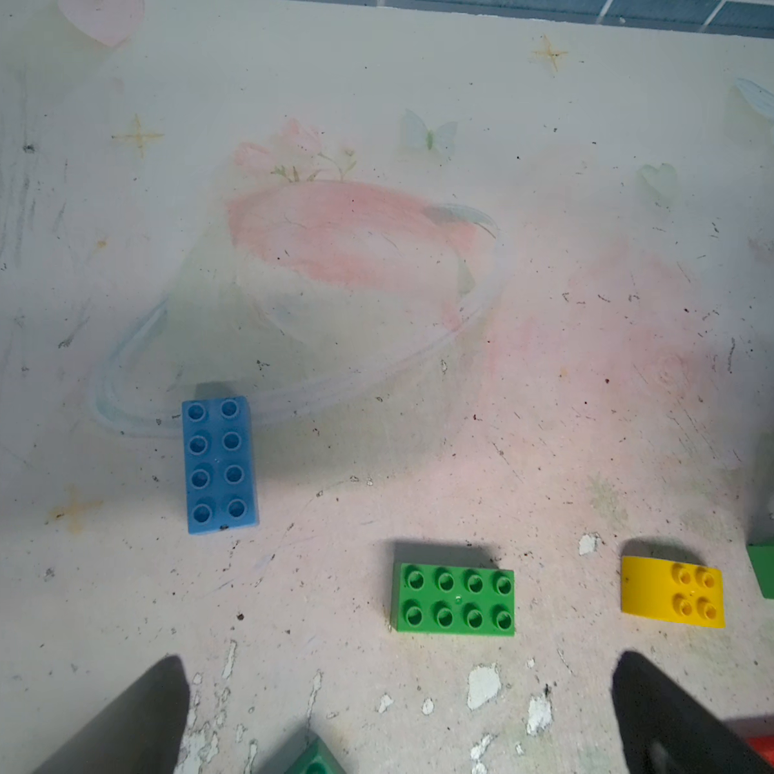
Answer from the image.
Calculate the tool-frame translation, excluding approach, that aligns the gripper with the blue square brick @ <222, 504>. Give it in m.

left 0.088 m / down 0.046 m

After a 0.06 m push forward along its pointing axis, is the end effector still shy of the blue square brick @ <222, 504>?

yes

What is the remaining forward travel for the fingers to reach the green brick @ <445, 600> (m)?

0.097 m

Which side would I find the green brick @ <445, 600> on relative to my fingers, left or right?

right

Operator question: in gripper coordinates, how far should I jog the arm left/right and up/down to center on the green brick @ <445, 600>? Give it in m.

right 0.023 m / down 0.094 m

